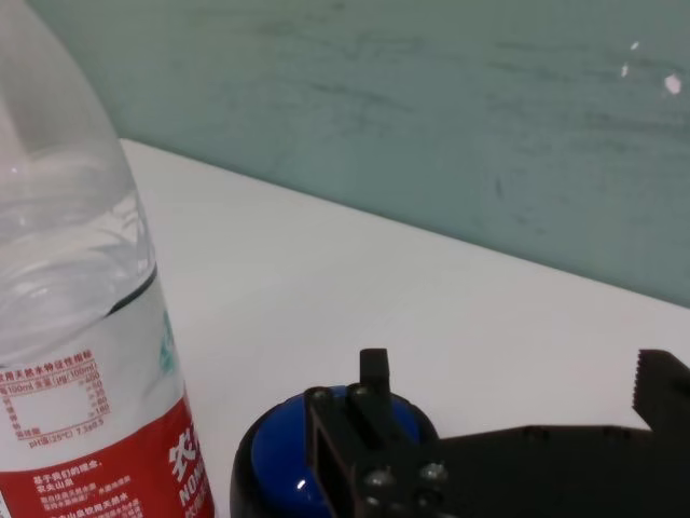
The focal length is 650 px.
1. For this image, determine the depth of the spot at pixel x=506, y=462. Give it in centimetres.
11.2
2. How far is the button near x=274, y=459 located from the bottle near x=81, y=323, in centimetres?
10.6
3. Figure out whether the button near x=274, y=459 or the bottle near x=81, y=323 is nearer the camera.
bottle
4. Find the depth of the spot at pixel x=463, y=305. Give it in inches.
15.7
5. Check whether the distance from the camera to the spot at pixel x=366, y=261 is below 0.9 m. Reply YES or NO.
YES
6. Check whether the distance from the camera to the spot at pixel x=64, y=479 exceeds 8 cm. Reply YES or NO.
YES
